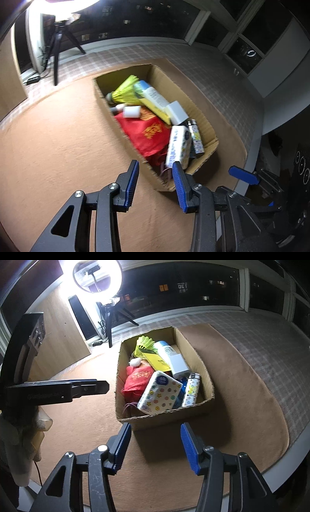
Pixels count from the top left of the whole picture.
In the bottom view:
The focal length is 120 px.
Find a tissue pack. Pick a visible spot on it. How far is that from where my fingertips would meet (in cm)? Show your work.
Where the fingertips would meet: at (156, 427), depth ≈ 12.9 cm
Tissue pack: at (161, 395), depth ≈ 19.3 cm
Forward = object depth − fingertip depth = 19.3 − 12.9 = 6.4 cm
Right of the fingertips ≈ 0.8 cm
Down from the fingertips ≈ -3.5 cm
Straight-line distance = √(forward² + right² + down²) = √(6.4² + 0.8² + (-3.5)²) = 7.3 cm
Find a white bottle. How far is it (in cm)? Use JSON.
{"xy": [166, 350], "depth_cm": 28.2}
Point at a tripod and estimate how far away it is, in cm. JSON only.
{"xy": [108, 323], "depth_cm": 40.4}
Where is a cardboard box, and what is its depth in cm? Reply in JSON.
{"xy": [164, 414], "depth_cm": 16.9}
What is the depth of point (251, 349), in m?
0.280
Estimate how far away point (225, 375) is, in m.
0.248
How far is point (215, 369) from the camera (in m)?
0.263
